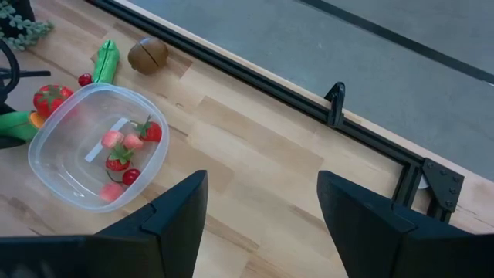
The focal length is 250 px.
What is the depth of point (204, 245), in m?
0.355
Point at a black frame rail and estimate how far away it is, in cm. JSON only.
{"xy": [444, 180], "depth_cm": 36.4}
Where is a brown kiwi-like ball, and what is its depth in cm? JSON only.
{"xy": [148, 53], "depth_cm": 40.0}
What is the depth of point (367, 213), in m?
0.072
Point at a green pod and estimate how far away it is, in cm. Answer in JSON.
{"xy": [109, 54], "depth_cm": 41.7}
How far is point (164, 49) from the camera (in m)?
0.413
